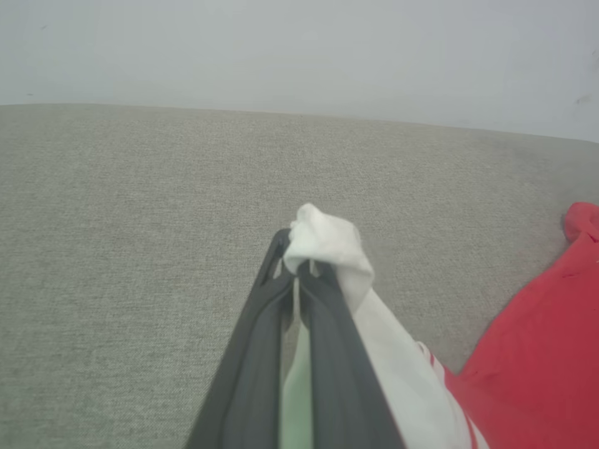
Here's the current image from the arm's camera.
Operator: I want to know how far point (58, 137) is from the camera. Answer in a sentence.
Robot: The camera is separated from point (58, 137) by 30.6cm.
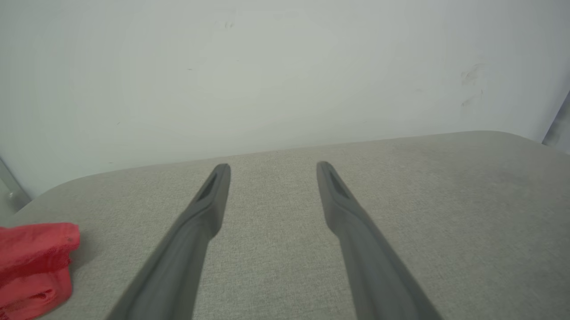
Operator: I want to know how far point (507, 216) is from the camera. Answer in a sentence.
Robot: The camera is separated from point (507, 216) by 26.8cm.
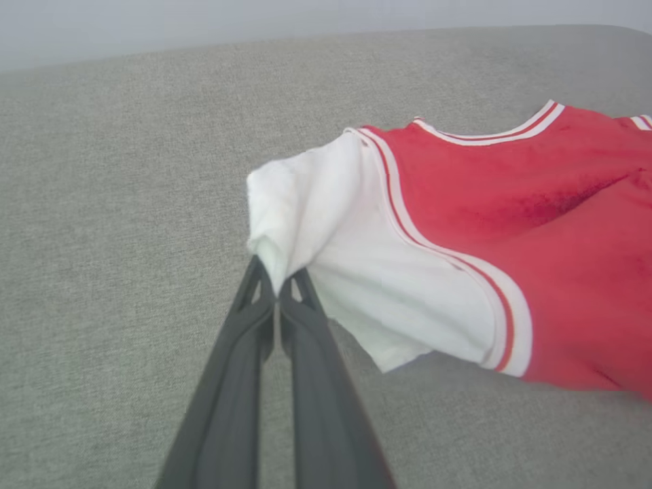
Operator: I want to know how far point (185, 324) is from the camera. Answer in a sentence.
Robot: The camera is separated from point (185, 324) by 17.3cm.
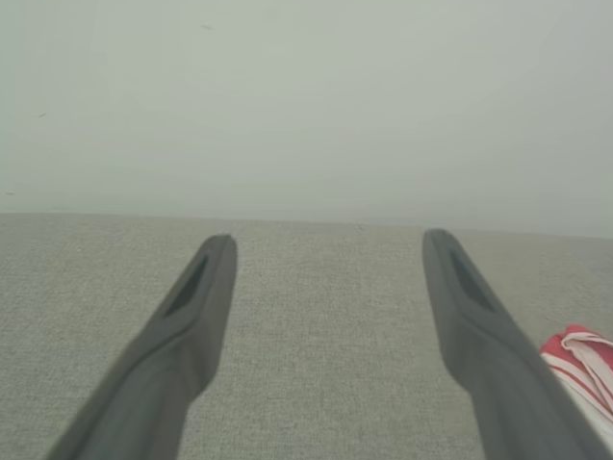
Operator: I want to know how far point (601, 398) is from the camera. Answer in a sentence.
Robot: The camera is separated from point (601, 398) by 26.6cm.
